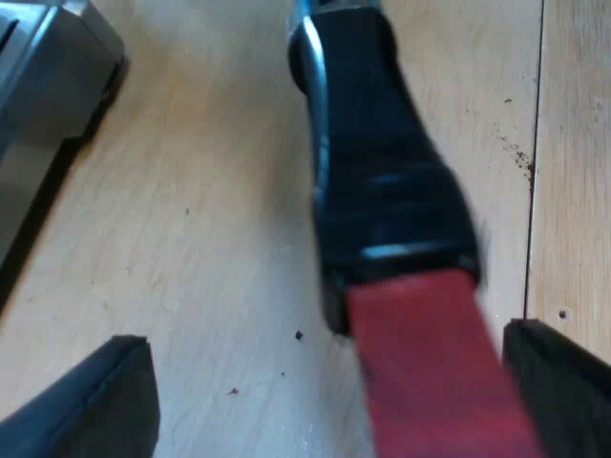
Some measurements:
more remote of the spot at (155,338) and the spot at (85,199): the spot at (85,199)
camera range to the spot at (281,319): 11 inches
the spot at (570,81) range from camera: 13 inches
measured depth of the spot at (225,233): 12 inches
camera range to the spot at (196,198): 12 inches
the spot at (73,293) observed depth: 11 inches
